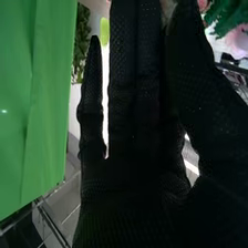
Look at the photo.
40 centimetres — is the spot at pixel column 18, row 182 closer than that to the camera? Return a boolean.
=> false
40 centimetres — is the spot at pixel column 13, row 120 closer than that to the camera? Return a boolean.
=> false
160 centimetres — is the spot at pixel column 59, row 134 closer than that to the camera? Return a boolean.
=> true
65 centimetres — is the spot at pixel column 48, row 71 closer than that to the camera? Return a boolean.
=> false
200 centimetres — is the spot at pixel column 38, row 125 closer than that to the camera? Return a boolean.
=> true
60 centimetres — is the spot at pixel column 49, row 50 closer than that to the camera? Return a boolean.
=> false
